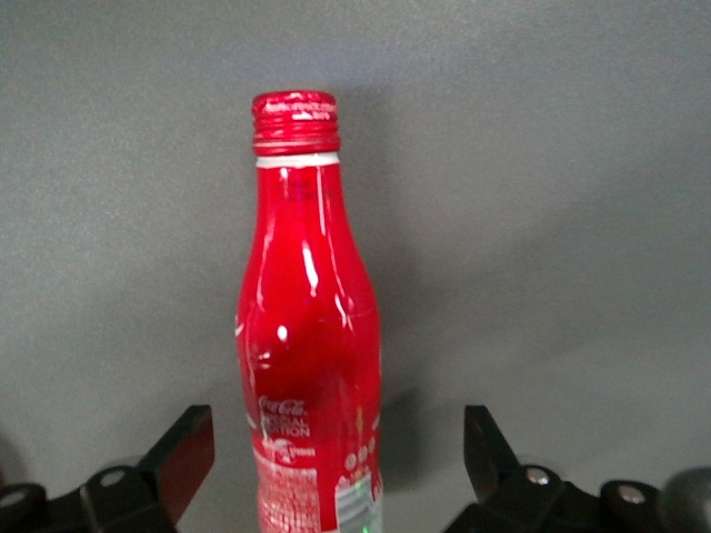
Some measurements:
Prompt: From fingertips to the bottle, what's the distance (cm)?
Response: 4.5 cm

